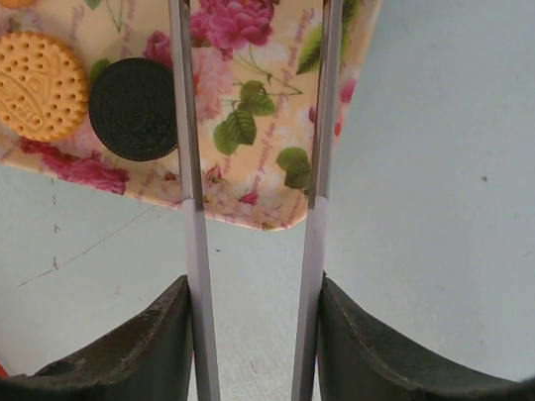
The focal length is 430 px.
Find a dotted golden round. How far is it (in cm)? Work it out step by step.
Location: (35, 83)
Opposite edges: (29, 139), (39, 32)
Size in pixels = sqrt((39 - 29)^2 + (139 - 32)^2) = 107 px
Actual size ≈ 4.8 cm
Distance from the camera = focal length * actual size / size in pixels = 430 * 4.8 / 107 = 19.3 cm
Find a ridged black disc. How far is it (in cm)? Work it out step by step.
Location: (135, 110)
Opposite edges: (133, 57), (133, 160)
Size in pixels = 160 - 57 = 103 px
Actual size ≈ 4.5 cm
Distance from the camera = focal length * actual size / size in pixels = 430 * 4.5 / 103 = 18.8 cm
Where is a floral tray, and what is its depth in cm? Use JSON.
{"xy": [253, 99], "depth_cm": 20.0}
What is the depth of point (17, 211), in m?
0.226
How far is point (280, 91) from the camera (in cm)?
19.8
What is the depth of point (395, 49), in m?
0.193
